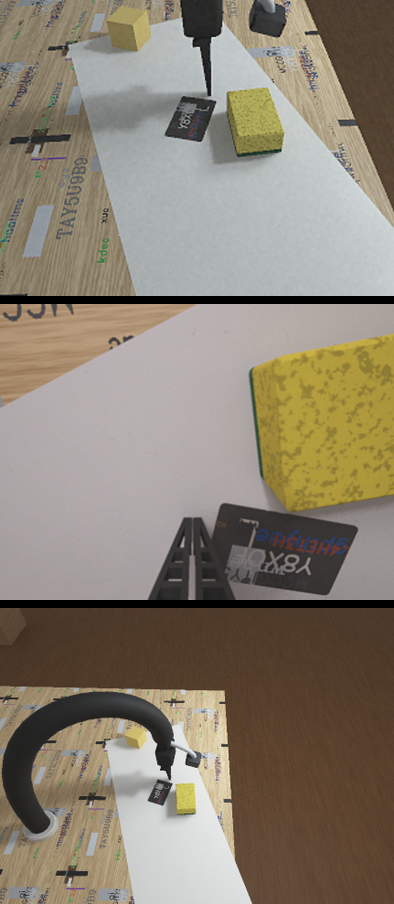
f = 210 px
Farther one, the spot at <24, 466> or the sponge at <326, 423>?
the spot at <24, 466>

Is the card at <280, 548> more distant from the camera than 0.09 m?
yes

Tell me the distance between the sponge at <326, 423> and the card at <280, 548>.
0.091 m

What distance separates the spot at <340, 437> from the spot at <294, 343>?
0.054 m

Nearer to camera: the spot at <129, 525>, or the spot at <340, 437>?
the spot at <340, 437>

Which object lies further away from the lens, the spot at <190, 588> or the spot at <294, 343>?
the spot at <190, 588>

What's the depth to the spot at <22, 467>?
0.117 m

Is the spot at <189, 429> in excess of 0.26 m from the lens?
no

